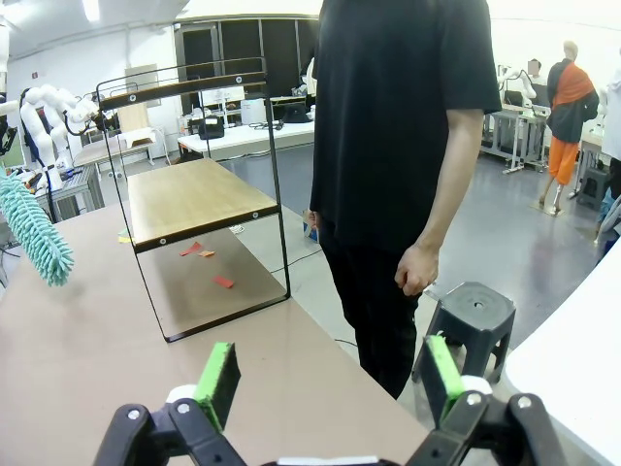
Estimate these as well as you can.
1. Which lies at a shorter distance from the camera: the spot at pixel x=581, y=88 or the black stool at x=475, y=311?
The black stool at x=475, y=311
2. What's the depth to the spot at pixel x=156, y=220?
Roughly 462 mm
3. Would you say the shelf at x=195, y=199 lies more than 1000 mm from where the camera is?
No
4. In three-dimensional space, how far apart are the black stool at x=475, y=311 and the shelf at x=195, y=199?
Roughly 1015 mm
5. Next, the distance between the spot at pixel x=156, y=220 and the spot at pixel x=97, y=268.
Roughly 354 mm
6. Distance of the spot at pixel x=130, y=259 from the lens?
Roughly 708 mm
7. The spot at pixel x=302, y=246 — depth?
Roughly 2473 mm
8. For this image, is the camera closer to the spot at pixel x=97, y=268 or not, when compared with the spot at pixel x=441, y=25?
No
